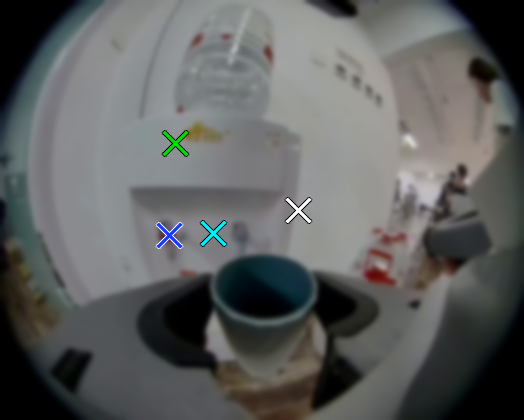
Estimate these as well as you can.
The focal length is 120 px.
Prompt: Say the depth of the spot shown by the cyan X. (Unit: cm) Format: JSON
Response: {"value_cm": 22}

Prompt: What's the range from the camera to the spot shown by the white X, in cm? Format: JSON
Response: {"value_cm": 55}

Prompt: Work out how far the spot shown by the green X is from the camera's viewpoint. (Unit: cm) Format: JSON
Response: {"value_cm": 14}

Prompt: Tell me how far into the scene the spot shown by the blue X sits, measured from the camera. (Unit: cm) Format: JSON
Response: {"value_cm": 15}

